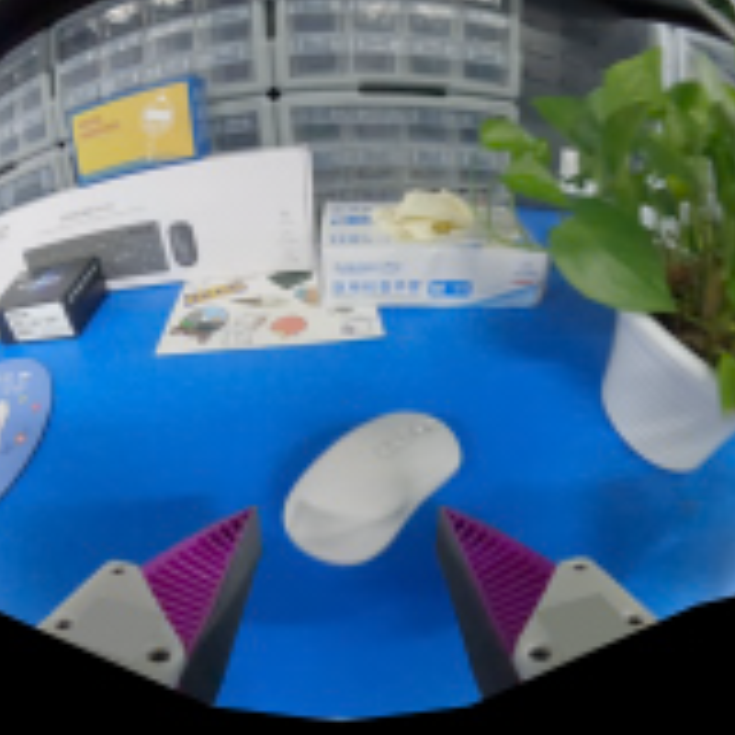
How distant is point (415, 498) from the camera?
0.21 meters

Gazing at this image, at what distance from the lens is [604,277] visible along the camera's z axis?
17.3 centimetres

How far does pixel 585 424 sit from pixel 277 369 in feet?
0.81

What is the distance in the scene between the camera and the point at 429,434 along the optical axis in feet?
0.80

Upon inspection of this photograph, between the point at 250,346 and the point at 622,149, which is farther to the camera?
the point at 250,346

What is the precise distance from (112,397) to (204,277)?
187mm

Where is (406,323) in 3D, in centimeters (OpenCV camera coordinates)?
(3.6, -4.0, 36.4)

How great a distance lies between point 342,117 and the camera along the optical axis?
1.236 feet

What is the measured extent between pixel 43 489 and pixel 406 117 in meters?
0.50

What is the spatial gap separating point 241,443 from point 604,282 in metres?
0.24

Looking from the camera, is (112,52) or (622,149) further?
(112,52)

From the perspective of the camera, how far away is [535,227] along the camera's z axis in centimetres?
54.2

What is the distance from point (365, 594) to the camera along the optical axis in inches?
7.41

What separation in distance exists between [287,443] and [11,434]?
25.8cm

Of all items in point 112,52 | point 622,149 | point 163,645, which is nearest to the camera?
point 163,645

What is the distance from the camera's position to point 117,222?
359mm

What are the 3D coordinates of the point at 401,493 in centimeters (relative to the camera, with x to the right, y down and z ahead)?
(1.9, 6.6, 20.5)

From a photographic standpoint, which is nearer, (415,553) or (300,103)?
(415,553)

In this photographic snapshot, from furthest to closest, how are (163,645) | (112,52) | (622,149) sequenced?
(112,52)
(622,149)
(163,645)

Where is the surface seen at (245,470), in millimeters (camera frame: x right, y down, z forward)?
(-78, 67, 246)

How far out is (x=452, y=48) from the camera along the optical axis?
1.076 ft

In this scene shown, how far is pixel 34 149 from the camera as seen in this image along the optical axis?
32.0 cm

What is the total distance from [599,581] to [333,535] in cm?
13.9
